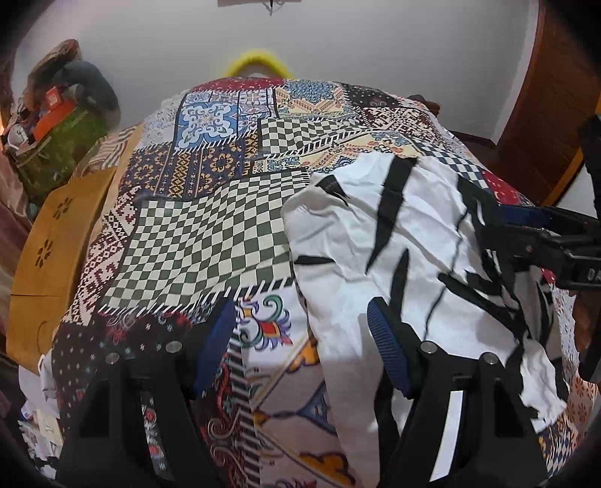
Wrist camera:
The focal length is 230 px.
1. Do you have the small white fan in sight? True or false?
false
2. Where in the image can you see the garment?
(394, 255)
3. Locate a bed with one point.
(210, 240)
